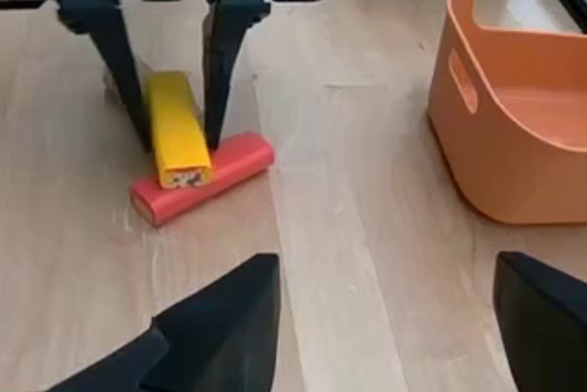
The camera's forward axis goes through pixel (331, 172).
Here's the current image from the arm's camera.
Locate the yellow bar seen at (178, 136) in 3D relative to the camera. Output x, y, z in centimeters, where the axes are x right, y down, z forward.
[-7.8, -1.9, 29.7]
